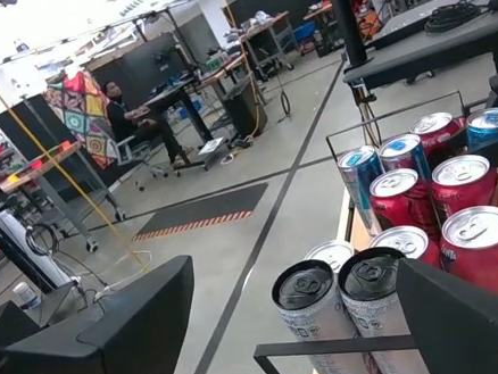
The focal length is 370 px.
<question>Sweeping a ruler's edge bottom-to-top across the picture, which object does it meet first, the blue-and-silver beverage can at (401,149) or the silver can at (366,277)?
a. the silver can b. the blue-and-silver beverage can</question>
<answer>a</answer>
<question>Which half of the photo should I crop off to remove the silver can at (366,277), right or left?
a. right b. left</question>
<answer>a</answer>
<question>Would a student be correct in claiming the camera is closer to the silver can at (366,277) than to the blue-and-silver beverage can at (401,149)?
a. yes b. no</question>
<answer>a</answer>
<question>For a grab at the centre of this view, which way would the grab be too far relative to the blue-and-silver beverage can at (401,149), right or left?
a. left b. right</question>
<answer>a</answer>
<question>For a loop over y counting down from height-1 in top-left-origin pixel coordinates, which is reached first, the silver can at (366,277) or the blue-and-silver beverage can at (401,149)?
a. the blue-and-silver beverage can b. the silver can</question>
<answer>b</answer>
